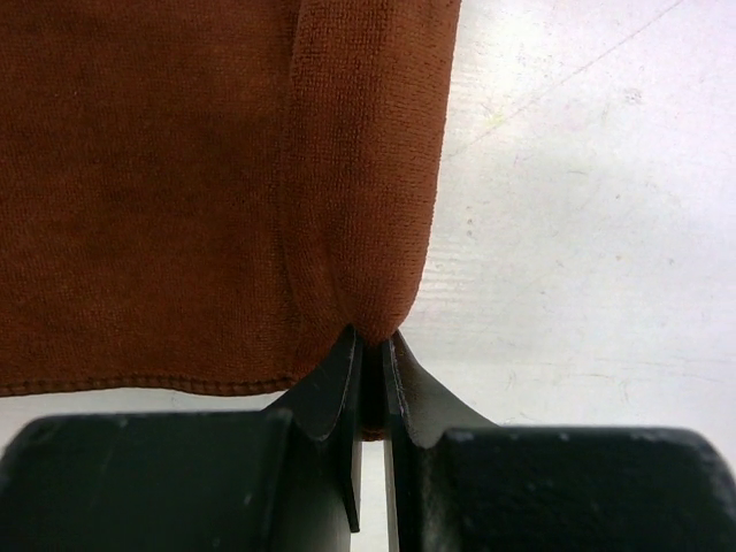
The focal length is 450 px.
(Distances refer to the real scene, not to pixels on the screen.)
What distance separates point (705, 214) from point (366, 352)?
177mm

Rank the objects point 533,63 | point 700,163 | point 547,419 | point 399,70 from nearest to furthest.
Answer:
1. point 399,70
2. point 533,63
3. point 700,163
4. point 547,419

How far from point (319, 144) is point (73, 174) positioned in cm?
8.3

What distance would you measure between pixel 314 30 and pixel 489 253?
4.27 inches

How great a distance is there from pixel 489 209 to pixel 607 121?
60 mm

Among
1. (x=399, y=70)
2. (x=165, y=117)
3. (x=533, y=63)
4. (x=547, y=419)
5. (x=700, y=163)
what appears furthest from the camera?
(x=547, y=419)

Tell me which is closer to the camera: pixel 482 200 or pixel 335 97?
pixel 335 97

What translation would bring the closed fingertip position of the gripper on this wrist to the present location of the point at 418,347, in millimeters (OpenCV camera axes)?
(19, 10, 47)

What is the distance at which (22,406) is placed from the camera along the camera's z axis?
0.169m

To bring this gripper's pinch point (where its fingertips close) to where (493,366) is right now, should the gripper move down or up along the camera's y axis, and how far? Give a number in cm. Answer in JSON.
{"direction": "down", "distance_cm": 2.0}

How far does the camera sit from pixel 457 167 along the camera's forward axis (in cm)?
17.5

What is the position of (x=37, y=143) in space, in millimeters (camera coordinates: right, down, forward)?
(-105, -43, 138)

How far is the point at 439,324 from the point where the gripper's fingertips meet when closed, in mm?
53

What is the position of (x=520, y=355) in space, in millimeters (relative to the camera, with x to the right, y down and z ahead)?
(66, 33, 208)

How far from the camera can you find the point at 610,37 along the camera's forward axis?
171mm

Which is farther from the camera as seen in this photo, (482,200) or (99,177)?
(482,200)

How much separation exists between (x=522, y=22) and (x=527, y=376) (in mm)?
148

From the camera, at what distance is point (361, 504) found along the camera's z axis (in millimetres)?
217

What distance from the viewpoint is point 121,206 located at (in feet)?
0.489

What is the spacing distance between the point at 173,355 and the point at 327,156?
95mm

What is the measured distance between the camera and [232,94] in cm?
14.4

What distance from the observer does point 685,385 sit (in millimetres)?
235

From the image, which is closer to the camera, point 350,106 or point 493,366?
point 350,106

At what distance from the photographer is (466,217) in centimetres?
18.2

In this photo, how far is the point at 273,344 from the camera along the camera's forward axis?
163 millimetres

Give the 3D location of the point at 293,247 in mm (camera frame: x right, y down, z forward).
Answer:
(-26, -11, 141)

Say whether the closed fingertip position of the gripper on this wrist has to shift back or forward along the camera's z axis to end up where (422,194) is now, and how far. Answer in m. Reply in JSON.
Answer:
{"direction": "back", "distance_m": 0.019}
